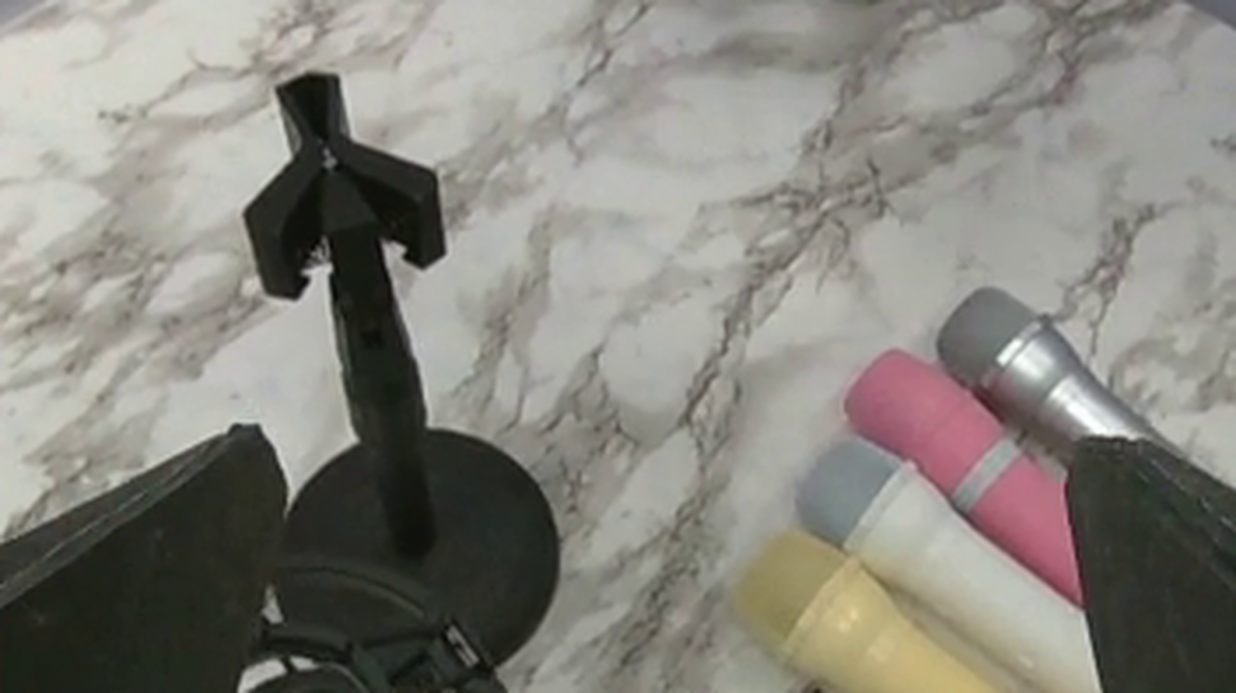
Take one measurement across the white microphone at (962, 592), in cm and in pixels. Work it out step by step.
Real size ≈ 3.4 cm
Endpoints: (945, 618), (995, 546)
Size in pixels = √((995 - 945)² + (618 - 546)²) = 88 px
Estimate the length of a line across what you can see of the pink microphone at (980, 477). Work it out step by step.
Real size ≈ 3.4 cm
Endpoints: (956, 507), (1009, 442)
Size in pixels = √((1009 - 956)² + (507 - 442)²) = 84 px
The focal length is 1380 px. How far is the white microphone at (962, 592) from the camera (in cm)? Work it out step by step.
Distance from the camera = focal length · real size / size in pixels = 1380 · 3.4 / 88 = 53.3 cm
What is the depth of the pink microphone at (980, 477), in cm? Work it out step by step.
Distance from the camera = focal length · real size / size in pixels = 1380 · 3.4 / 84 = 55.9 cm
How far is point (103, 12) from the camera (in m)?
0.699
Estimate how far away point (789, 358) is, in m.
0.617
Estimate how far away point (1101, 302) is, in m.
0.654
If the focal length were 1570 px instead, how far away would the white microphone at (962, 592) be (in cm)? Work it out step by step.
Distance from the camera = focal length · real size / size in pixels = 1570 · 3.4 / 88 = 60.7 cm
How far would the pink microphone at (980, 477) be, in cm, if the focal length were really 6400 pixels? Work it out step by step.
Distance from the camera = focal length · real size / size in pixels = 6400 · 3.4 / 84 = 259.0 cm
